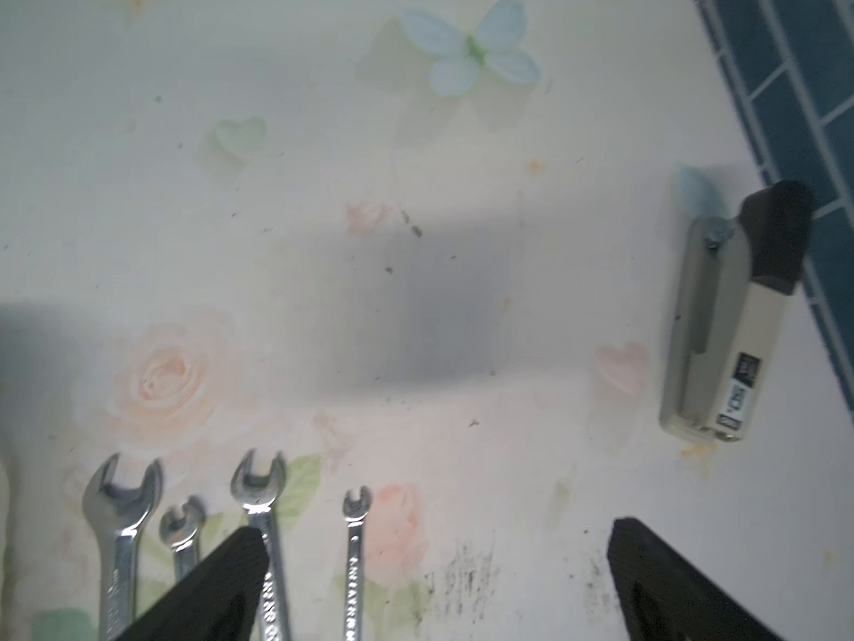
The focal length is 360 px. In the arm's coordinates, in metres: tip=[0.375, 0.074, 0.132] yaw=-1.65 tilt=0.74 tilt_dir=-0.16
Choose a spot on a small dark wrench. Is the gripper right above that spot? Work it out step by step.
Small dark wrench: pixel (356, 507)
Spot straight below the gripper: (409, 478)
Gap right in the picture ≈ -0.031 m
Gap up in the picture ≈ -0.015 m
Picture right, in the arm's axes = (cos(yaw), sin(yaw)) = (cos(-1.65), sin(-1.65)) = (-0.079, -0.997)
Picture up, in the arm's axes = (-sin(yaw), cos(yaw)) = (0.997, -0.079)
Move = gap right · picture right + gap up · picture up = -0.031 · (-0.079, -0.997) + (-0.015) · (0.997, -0.079) = (-0.013, 0.032) m
New position = tip + move = (0.375, 0.074) + (-0.013, 0.032) = (0.362, 0.106) m
Distance to move = √((-0.013)² + 0.032²) = 0.035 m
Lined up (within 0.02 m)? 0.035 ≥ 0.02, so no
